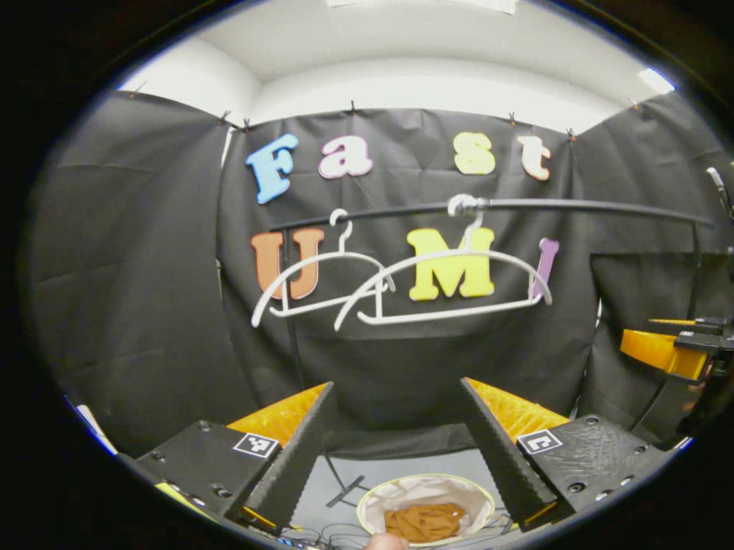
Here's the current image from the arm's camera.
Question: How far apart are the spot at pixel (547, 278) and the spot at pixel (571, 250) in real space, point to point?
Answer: 0.171m

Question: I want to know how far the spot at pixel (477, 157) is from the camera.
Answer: 0.792m

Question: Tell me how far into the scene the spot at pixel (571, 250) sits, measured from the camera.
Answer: 0.707m

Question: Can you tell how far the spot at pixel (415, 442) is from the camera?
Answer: 0.847m

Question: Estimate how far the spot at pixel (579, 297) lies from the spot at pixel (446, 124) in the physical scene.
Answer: 0.986m

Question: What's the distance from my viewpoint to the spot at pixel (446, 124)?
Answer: 0.797m

